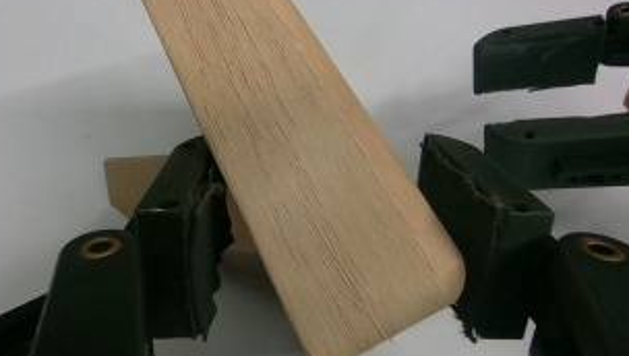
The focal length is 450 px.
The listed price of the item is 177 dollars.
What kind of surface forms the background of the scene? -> A plain, whitish surface.
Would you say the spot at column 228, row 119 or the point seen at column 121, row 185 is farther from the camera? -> The more distant is the point seen at column 121, row 185.
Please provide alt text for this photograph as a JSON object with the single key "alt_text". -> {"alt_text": "A light wooden block positioned between the black jaws of a gripper, above a plain pale surface."}
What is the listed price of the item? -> The listed price of the item is 177 dollars.
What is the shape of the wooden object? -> Elongated and rectangular, with rounded corners.
